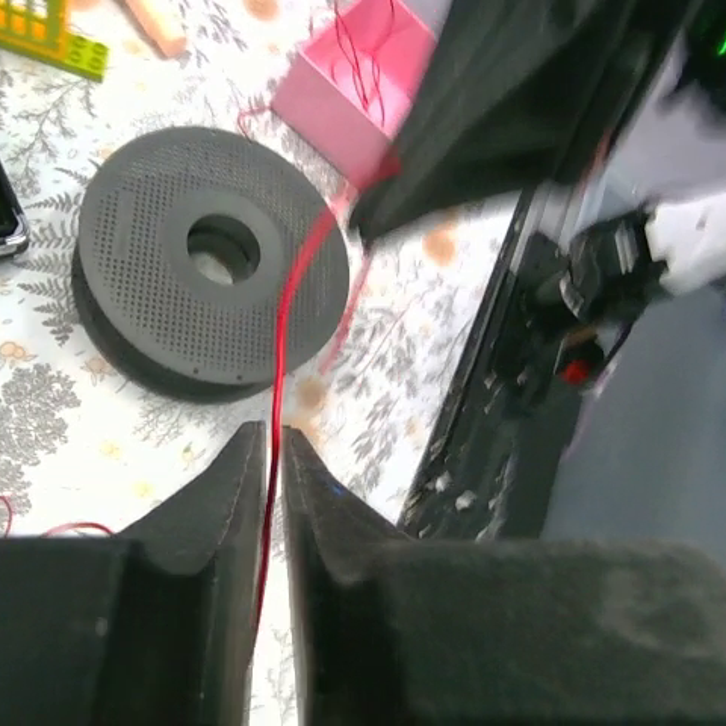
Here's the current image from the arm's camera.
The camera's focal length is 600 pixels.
Question: Horizontal alignment with the grey spool located at column 183, row 195 requires moving which way, left or right?
Answer: left

Question: How far ahead, along the approach direction, is the grey spool located at column 183, row 195 from the gripper fingers?
Answer: about 28.1 centimetres

